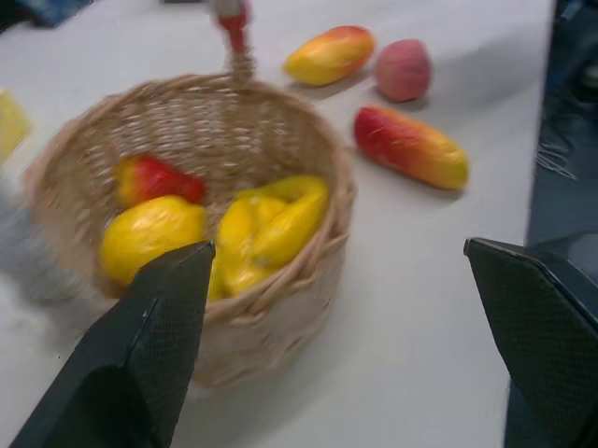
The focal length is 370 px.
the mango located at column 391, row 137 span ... 11.1 cm
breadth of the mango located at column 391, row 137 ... 4.5 cm
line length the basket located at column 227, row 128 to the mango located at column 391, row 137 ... 14.1 cm
